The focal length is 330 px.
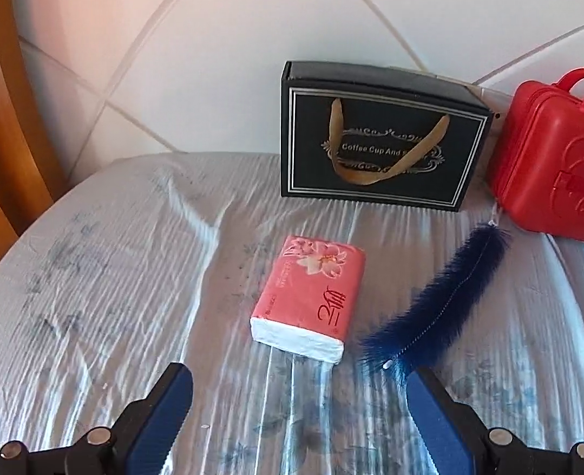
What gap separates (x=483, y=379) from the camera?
28.9cm

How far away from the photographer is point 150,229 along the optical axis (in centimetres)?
44.4

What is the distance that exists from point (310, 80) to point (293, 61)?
114mm

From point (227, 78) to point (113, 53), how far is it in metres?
0.207

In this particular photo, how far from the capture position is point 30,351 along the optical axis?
29.8 cm

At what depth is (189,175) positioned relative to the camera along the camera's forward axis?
1.751 ft

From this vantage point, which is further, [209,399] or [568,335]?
[568,335]

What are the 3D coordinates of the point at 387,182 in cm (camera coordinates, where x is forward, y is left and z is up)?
(44.5, -13.2, 7.9)

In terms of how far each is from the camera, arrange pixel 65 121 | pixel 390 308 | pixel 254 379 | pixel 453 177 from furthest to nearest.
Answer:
pixel 65 121
pixel 453 177
pixel 390 308
pixel 254 379

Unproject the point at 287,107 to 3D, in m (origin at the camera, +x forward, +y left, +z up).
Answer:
(0.387, 0.006, 0.160)

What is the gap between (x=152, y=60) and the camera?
18.06 inches

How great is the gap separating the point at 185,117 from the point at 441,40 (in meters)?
0.443

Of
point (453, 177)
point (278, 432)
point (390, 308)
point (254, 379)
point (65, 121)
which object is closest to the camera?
point (278, 432)

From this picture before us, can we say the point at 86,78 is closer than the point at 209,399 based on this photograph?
No

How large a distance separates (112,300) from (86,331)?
5.1 centimetres

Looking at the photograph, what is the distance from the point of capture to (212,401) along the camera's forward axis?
0.277 metres

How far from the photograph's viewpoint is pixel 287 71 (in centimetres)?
40.8

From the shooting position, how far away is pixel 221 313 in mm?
346

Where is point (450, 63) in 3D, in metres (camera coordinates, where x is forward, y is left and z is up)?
(0.446, -0.253, 0.293)

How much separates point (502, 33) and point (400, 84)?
25.8 centimetres

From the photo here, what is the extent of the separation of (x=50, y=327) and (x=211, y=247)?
24.0 centimetres

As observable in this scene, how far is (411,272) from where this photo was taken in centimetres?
38.5

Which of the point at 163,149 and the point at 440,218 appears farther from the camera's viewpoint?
the point at 163,149
